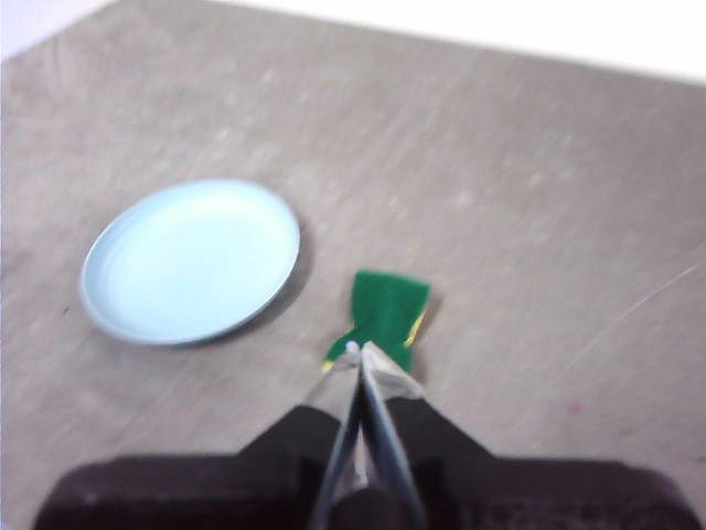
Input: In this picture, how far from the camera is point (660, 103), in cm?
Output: ~64.4cm
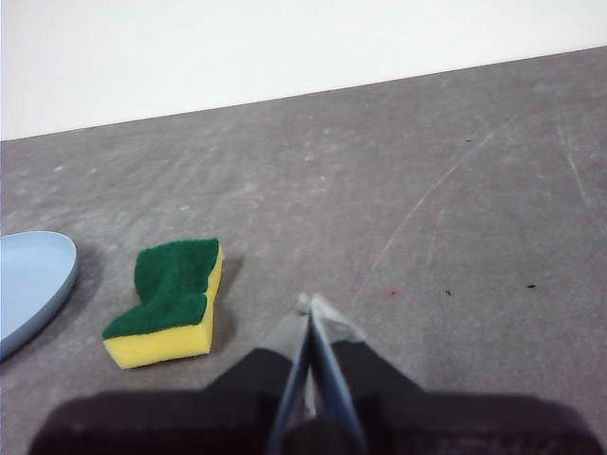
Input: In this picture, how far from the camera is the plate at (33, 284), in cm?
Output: ~39.7cm
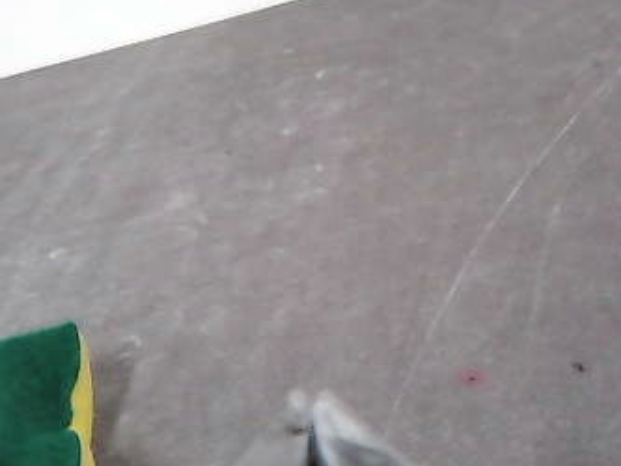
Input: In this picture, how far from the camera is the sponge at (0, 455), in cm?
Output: ~28.8cm
